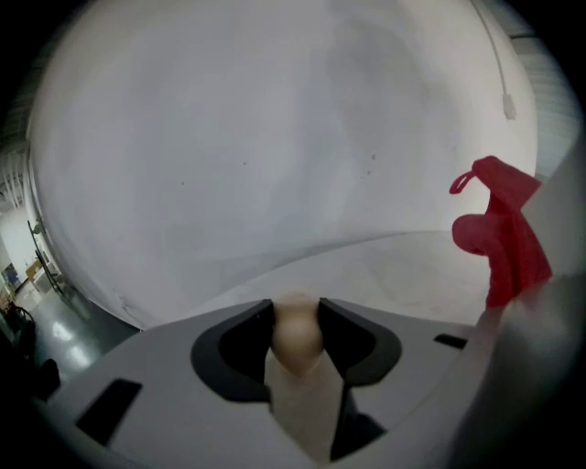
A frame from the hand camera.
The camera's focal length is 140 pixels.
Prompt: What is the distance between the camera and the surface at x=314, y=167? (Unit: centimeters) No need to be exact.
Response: 20 cm

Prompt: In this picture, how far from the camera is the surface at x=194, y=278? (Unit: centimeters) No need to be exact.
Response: 27 cm

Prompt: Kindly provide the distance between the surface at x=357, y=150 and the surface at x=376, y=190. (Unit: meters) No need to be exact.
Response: 0.08 m

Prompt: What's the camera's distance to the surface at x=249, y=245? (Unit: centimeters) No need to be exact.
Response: 25 cm

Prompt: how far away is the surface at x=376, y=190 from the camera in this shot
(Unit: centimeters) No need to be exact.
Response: 22 cm

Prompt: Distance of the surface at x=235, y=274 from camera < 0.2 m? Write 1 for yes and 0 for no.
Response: 0

